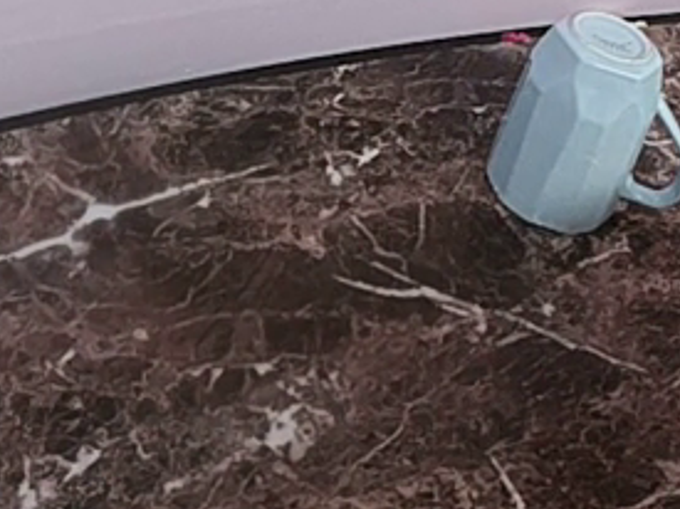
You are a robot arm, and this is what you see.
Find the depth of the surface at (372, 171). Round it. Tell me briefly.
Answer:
The z-distance from the camera to the surface at (372, 171) is 19 in.
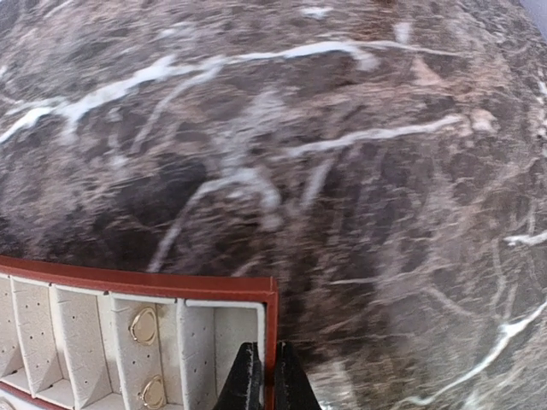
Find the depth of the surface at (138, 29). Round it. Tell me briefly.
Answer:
The z-distance from the camera to the surface at (138, 29) is 4 in.
